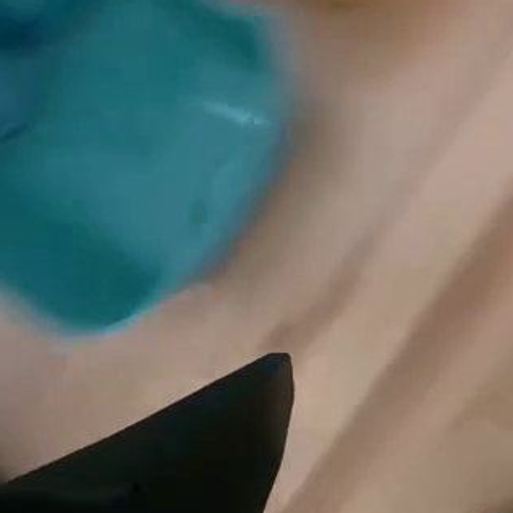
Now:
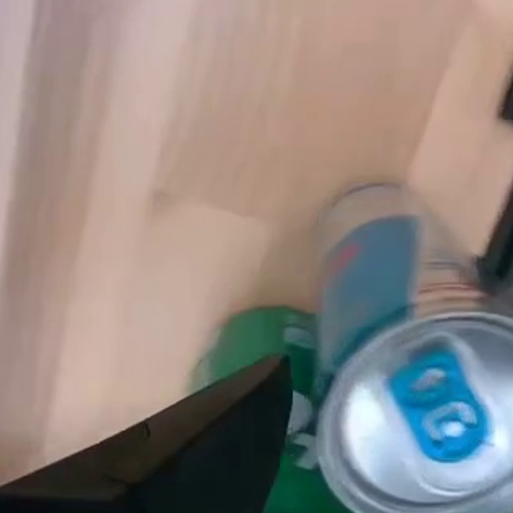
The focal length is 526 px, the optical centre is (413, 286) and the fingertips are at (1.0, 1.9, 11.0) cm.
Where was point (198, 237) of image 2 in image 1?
[488, 447]
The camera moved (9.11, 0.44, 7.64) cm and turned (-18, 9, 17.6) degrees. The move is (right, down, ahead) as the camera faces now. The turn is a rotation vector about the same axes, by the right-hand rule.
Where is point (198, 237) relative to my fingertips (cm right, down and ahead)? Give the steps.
Match in image 1: (488, 447)
Lens distortion: small
With the camera's turn undone = (488, 447) rotated by (18, -9, -17.6) degrees = (422, 262)
Disparity in x = 422 - 198 = 224 px
Pixels from centre = 422 - 413 = 9 px
Depth = (focal length * move right - pixels from centre * move ahead) / disparity = (526 * 9.11 - 9 * 7.64) / 224 = (4791.86 - 68.76) / 224 = 4723.1 / 224 = 21.1 cm
Right of the camera = (x - centre x) * depth / focal length = (198 - 413) * 21.1 / 526 = -8.6 cm
Down from the camera = (y - centre y) * depth / focal length = (237 - 286) * 21.1 / 526 = -2.0 cm
Offset = (right, down, depth) - fingertips = (-8.6, -2.0, 21.1) - (1.0, 1.9, 11.0) = (-9.6, -3.9, 10.1) cm
Would the fingertips close on that exact spot? no
